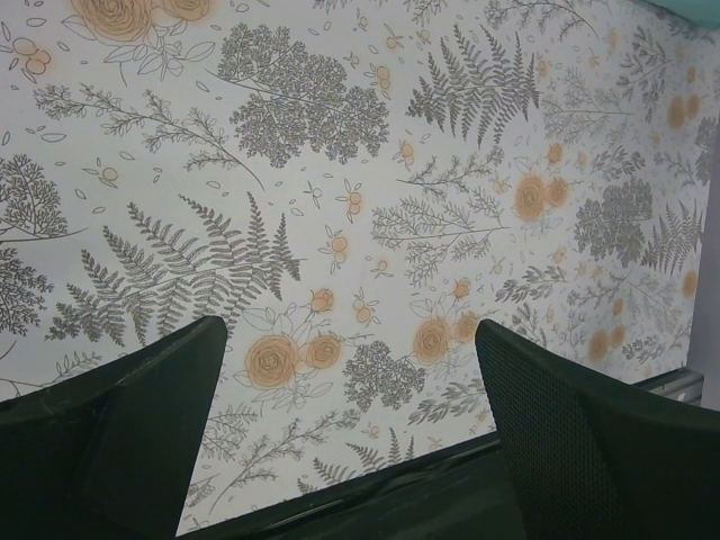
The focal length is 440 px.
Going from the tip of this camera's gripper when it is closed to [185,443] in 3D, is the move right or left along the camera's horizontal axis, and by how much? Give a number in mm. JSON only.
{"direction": "left", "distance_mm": 43}

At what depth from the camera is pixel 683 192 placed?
0.570m

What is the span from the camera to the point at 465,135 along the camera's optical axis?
1.233 ft

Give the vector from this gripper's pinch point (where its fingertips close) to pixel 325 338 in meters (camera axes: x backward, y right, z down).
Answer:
(-0.186, -0.018, 0.030)

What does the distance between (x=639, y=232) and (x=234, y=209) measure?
491 millimetres

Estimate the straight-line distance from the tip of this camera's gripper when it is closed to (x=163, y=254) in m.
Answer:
0.170

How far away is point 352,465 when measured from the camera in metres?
0.365

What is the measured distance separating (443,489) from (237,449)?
220 millimetres

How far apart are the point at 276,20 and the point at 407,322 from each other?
0.244 metres

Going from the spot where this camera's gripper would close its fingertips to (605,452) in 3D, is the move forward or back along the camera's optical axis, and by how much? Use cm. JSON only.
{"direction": "back", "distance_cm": 7.7}

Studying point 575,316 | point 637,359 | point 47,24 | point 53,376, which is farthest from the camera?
point 637,359

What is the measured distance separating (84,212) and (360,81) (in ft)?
0.667

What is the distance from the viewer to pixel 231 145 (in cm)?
28.2

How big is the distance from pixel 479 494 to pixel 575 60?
17.61 inches

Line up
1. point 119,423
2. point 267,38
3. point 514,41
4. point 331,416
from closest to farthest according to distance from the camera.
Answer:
point 119,423, point 267,38, point 331,416, point 514,41

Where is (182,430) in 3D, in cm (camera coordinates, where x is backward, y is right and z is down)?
(-11.4, -4.4, 4.1)

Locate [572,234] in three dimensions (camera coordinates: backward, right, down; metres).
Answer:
(-0.467, 0.235, -0.042)

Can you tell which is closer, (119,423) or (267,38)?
(119,423)

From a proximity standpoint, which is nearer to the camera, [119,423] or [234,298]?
[119,423]

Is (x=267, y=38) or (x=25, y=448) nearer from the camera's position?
(x=25, y=448)

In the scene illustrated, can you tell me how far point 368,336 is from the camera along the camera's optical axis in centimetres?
35.5

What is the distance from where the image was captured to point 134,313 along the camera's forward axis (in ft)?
0.878

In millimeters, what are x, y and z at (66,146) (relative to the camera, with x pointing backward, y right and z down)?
(-239, -156, -70)

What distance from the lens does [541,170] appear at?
1.408ft

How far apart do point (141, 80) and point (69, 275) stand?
4.68 inches

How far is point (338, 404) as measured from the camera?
0.349 metres

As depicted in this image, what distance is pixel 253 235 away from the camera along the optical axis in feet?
0.976
